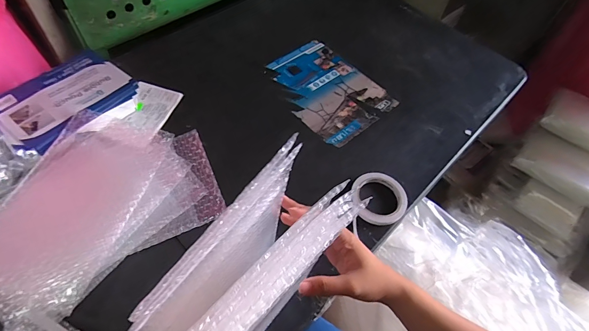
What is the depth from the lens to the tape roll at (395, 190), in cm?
61.3
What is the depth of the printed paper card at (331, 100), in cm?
76.9
